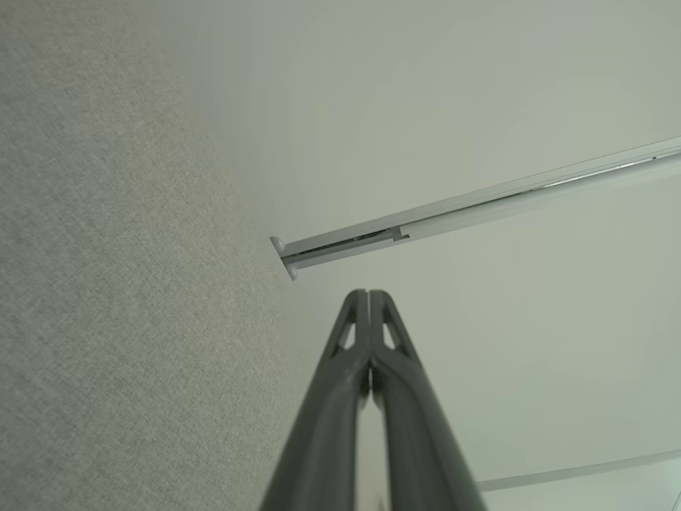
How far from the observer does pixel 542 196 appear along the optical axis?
69.5cm

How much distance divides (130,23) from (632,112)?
75.2 centimetres

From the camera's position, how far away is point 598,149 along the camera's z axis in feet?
2.11

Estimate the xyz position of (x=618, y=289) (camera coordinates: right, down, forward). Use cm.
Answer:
(63.7, 7.6, 76.9)

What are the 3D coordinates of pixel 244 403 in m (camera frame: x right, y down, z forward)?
(-0.071, 0.111, 0.272)

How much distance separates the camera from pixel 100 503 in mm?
159

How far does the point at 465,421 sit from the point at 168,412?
101.9cm

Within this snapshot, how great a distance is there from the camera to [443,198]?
71.9 cm

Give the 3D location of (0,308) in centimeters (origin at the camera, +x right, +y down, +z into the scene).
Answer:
(-13.4, 2.1, 15.0)

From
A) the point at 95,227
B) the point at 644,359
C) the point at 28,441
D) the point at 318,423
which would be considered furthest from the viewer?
the point at 644,359

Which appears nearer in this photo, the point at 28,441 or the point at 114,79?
the point at 28,441

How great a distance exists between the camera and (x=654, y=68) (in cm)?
57.0

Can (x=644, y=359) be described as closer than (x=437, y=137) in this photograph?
No

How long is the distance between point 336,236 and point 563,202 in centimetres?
47.0

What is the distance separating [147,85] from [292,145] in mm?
414

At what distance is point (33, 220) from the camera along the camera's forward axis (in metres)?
0.17

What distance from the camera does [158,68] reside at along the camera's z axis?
32.2 cm

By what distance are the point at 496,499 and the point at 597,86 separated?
129.7 centimetres

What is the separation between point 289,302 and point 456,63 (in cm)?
48.5

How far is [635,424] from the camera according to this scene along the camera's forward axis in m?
0.97

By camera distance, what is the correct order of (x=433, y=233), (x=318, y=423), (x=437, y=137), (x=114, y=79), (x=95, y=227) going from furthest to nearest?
1. (x=433, y=233)
2. (x=437, y=137)
3. (x=114, y=79)
4. (x=95, y=227)
5. (x=318, y=423)

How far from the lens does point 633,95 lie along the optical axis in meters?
0.59

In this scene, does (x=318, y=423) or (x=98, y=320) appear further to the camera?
(x=98, y=320)
